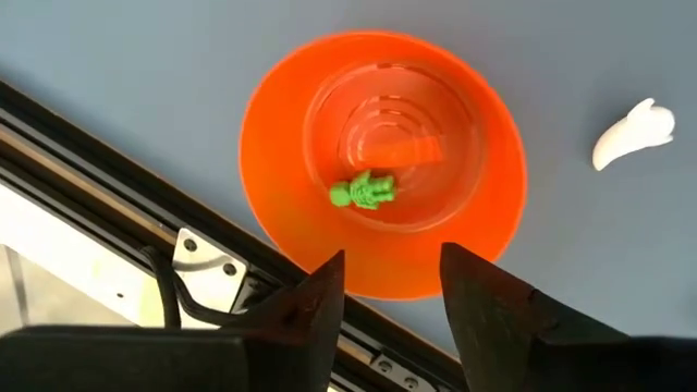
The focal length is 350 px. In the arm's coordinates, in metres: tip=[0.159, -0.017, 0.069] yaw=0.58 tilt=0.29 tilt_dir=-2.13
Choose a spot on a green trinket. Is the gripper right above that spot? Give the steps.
Green trinket: at (363, 193)
Where the gripper would land: (413, 167)
Error right in the image ≈ -0.024 m
Error up in the image ≈ -0.013 m
Image right, in the arm's axes = (cos(yaw), sin(yaw)) = (cos(0.58), sin(0.58)) = (0.836, 0.548)
Image up, in the arm's axes = (-sin(yaw), cos(yaw)) = (-0.548, 0.836)
Move = error right × image right + error up × image up = -0.024 × (0.836, 0.548) + (-0.013) × (-0.548, 0.836) = (-0.013, -0.024) m
Goal = tip + move = (0.159, -0.017) + (-0.013, -0.024) = (0.146, -0.041) m
Length of the move = √((-0.013)² + (-0.024)²) = 0.027 m
Lined up (within 0.02 m)? 0.027 ≥ 0.02, so no
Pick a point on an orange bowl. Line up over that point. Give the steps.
Orange bowl: at (272, 218)
Where the gripper would land: (413, 167)
Error right in the image ≈ -0.063 m
Error up in the image ≈ -0.020 m
Image right, in the arm's axes = (cos(yaw), sin(yaw)) = (cos(0.58), sin(0.58)) = (0.836, 0.548)
Image up, in the arm's axes = (-sin(yaw), cos(yaw)) = (-0.548, 0.836)
Move = error right × image right + error up × image up = -0.063 × (0.836, 0.548) + (-0.020) × (-0.548, 0.836) = (-0.042, -0.051) m
Goal = tip + move = (0.159, -0.017) + (-0.042, -0.051) = (0.117, -0.068) m
Length of the move = √((-0.042)² + (-0.051)²) = 0.066 m
Lined up already (within 0.02 m)? 0.066 ≥ 0.02, so no
